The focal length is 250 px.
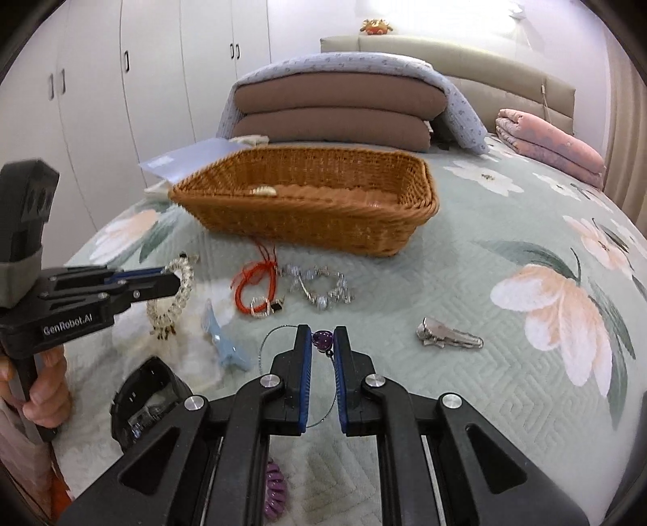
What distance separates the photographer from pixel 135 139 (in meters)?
0.83

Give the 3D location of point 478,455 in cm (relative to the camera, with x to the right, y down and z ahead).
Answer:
(4.6, 5.5, 4.6)

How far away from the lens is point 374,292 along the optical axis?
20.0 cm

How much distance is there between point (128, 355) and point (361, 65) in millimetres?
755

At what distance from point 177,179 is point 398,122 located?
0.55m

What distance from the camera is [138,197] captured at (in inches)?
38.07

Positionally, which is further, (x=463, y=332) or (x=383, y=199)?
(x=383, y=199)

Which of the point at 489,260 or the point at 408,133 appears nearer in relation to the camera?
the point at 489,260

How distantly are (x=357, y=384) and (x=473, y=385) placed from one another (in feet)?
0.35

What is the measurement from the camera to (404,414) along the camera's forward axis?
0.201 ft

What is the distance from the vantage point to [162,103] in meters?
0.89

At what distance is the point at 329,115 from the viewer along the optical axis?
0.59 meters

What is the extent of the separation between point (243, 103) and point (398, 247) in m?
0.72

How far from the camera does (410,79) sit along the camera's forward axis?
488 millimetres

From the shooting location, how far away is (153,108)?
2.783ft

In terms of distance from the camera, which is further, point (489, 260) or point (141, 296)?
point (489, 260)

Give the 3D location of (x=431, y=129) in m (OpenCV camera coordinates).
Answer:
(0.366, -0.472, 0.682)
